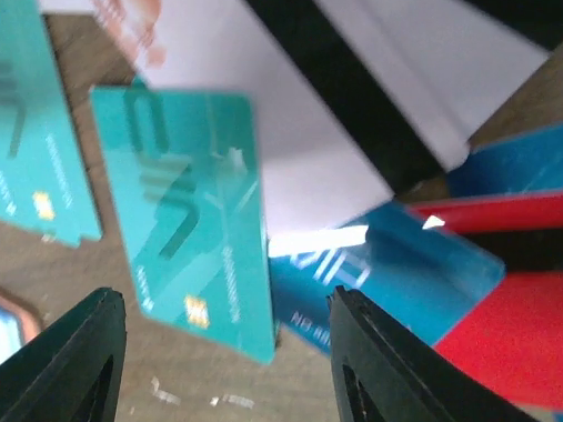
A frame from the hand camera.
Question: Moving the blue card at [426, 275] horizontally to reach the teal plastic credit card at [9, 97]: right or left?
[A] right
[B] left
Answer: B

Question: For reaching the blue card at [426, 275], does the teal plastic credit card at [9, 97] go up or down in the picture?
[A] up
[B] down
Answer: B

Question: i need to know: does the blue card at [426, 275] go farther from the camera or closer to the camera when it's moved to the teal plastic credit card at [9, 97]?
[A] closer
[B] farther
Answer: B

